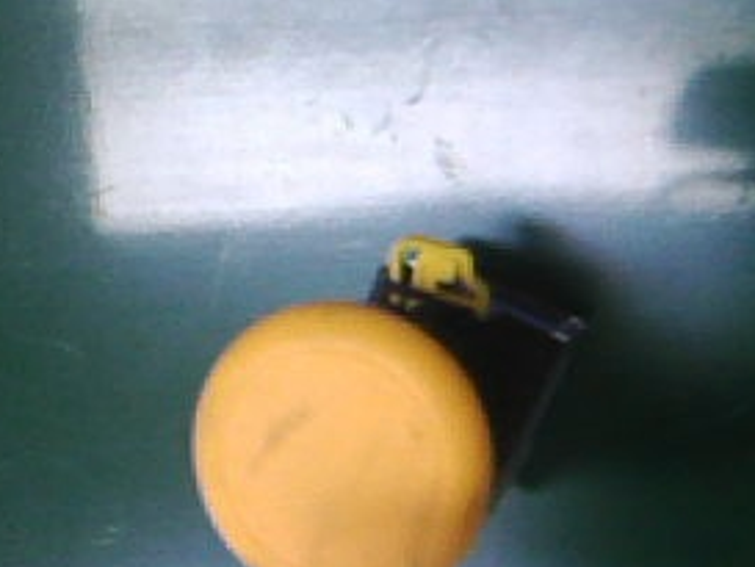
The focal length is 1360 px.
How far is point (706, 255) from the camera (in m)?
0.220
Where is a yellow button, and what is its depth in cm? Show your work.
Position in the image: (341, 438)
Edge pixels: (194, 453), (490, 453)
Apparent size = 490 - 194 = 296 px
Real size ≈ 3.5 cm
Distance from the camera = focal length * real size / apparent size = 1360 * 3.5 / 296 = 16.1 cm
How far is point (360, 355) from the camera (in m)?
0.148
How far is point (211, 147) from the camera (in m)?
0.237
